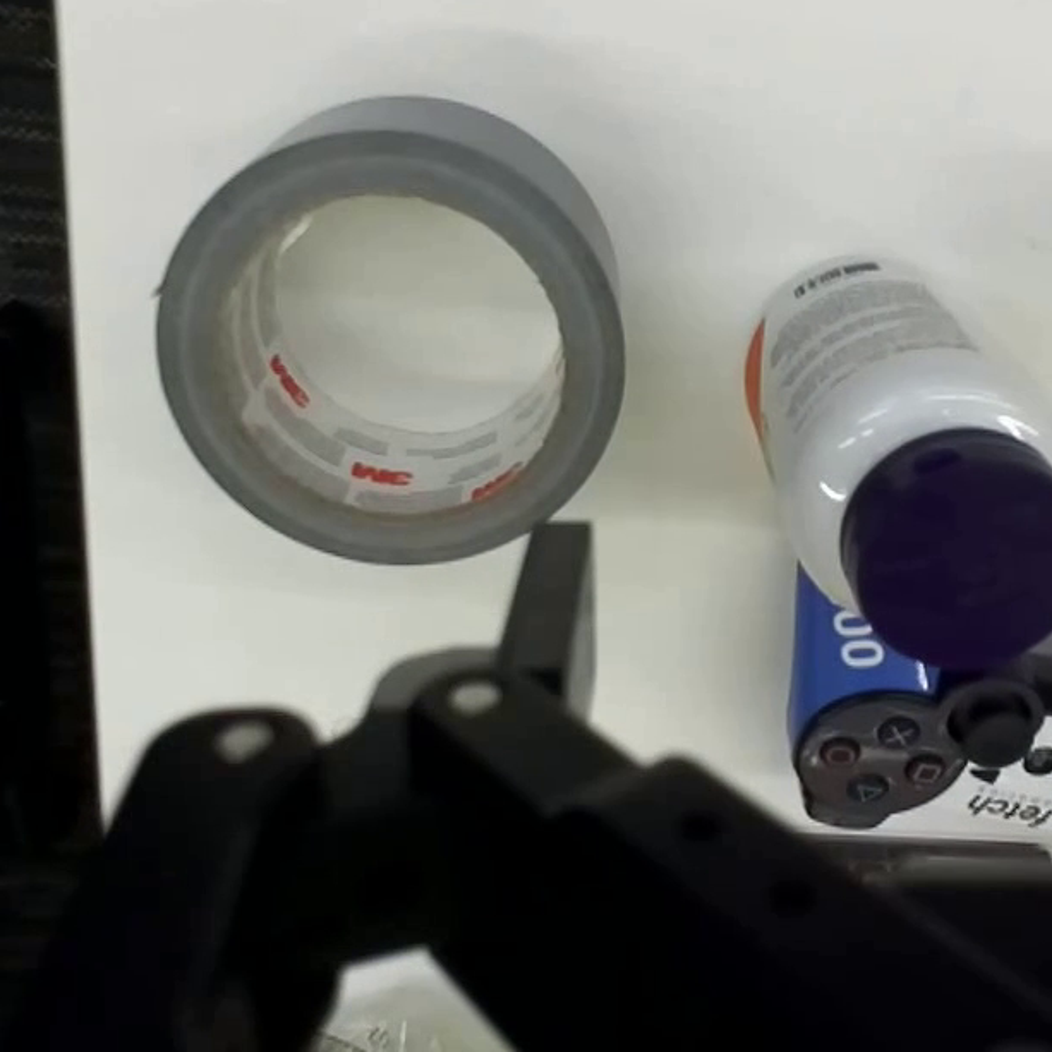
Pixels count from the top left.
the white bottle at 918,462 to the grey masking tape at 392,496 straight line (centimetres) ... 14
the white bottle at 918,462 width (centimetres) ... 6
